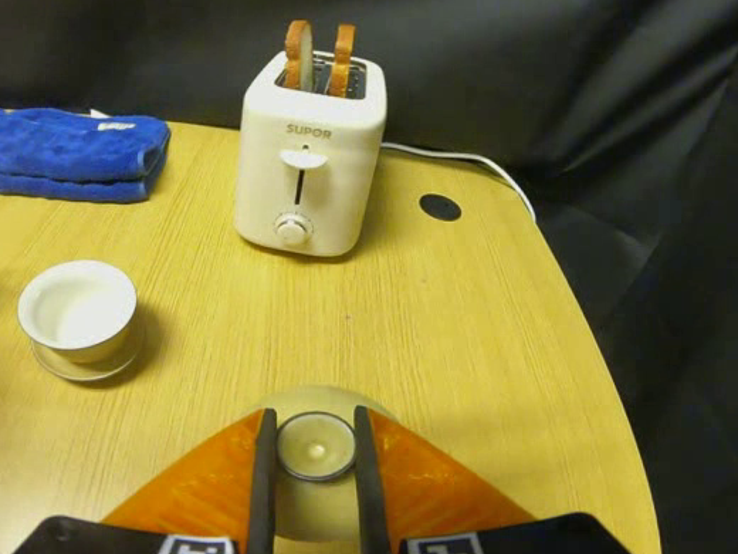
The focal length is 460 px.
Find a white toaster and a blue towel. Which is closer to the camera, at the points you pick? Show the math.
White toaster: at (308, 159), depth ≈ 36.5 cm
Blue towel: at (43, 152), depth ≈ 48.8 cm
Compare the depths: 36.5 < 48.8
Closer to the camera: white toaster
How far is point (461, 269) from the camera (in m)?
0.466
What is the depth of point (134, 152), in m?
0.473
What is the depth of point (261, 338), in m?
0.360
